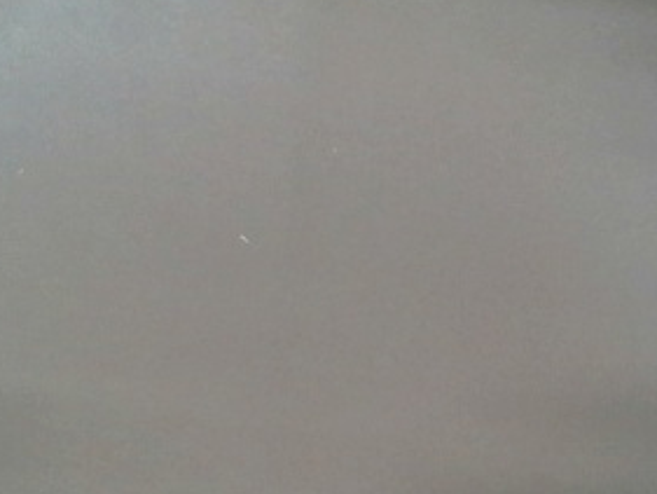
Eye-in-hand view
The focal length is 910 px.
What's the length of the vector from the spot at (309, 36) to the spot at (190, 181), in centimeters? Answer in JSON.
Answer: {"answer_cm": 11.7}
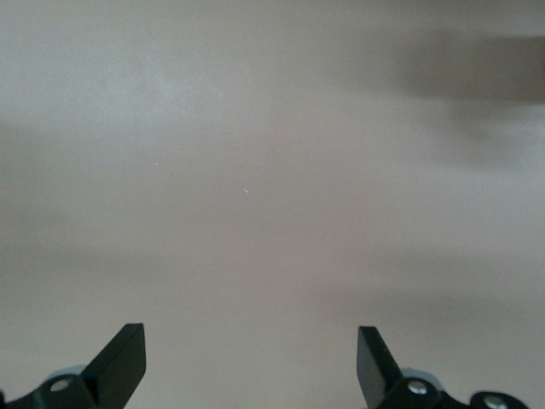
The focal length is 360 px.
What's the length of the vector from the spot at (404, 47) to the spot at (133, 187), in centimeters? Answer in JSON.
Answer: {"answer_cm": 47.2}
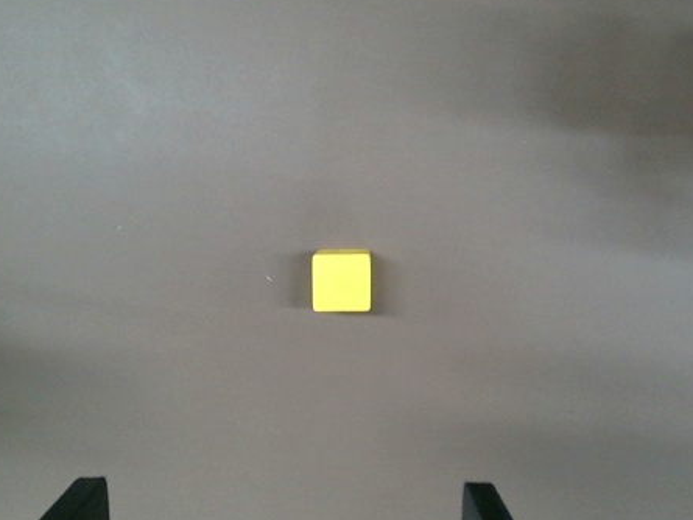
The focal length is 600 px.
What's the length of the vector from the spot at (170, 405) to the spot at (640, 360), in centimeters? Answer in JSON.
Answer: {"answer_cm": 44.9}
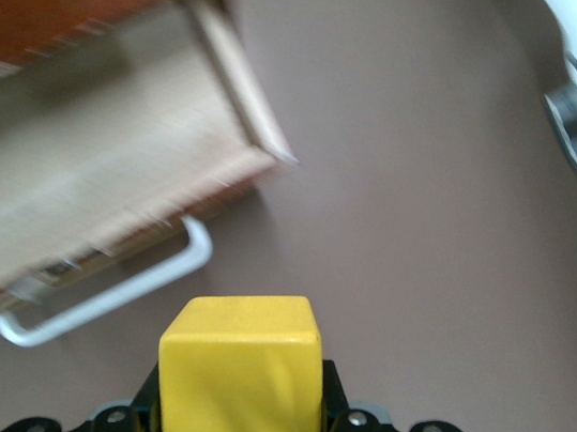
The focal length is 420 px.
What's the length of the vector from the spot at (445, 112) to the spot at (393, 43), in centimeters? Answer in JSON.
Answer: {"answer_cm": 9.9}
